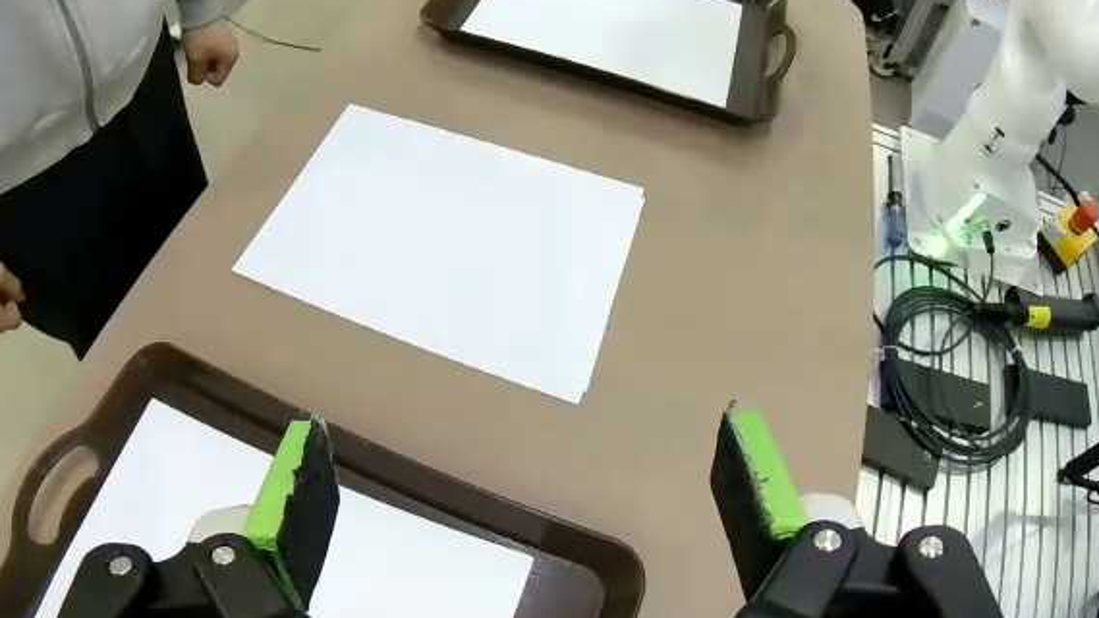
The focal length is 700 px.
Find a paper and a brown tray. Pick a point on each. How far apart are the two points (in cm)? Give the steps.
Paper: at (474, 250), depth ≈ 57.4 cm
Brown tray: at (580, 601), depth ≈ 40.3 cm
Offset in the image plane ≈ 23.4 cm
Depth offset = 57.4 - 40.3 = 17.1 cm
Total distance = √(offset in the image plane² + depth offset²) = √(23.4² + 17.1²) = 29.0 cm
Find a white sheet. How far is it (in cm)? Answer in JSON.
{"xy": [414, 591], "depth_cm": 39.9}
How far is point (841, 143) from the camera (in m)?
0.693
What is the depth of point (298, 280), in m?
0.543
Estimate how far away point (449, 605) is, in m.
0.395
